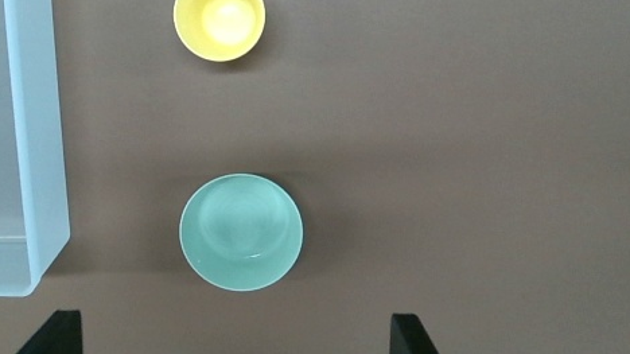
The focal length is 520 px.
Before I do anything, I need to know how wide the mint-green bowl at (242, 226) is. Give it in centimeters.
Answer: 12.3
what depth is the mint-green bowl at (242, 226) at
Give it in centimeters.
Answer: 55.3
